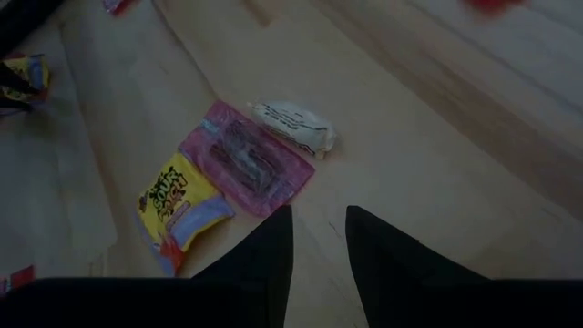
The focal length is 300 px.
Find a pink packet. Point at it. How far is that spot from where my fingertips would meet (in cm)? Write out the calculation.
Where the fingertips would meet: at (322, 217), depth ≈ 10.9 cm
Pink packet: at (251, 167), depth ≈ 22.0 cm
Ahead = object depth − fingertip depth = 22.0 − 10.9 = 11.1 cm
Right of the fingertips ≈ -4.2 cm
Down from the fingertips ≈ -1.8 cm
Distance = √(ahead² + right² + down²) = √(11.1² + (-4.2)² + (-1.8)²) = 12.0 cm
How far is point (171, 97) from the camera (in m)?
0.283
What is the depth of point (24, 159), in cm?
33.8
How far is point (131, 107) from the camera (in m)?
0.300
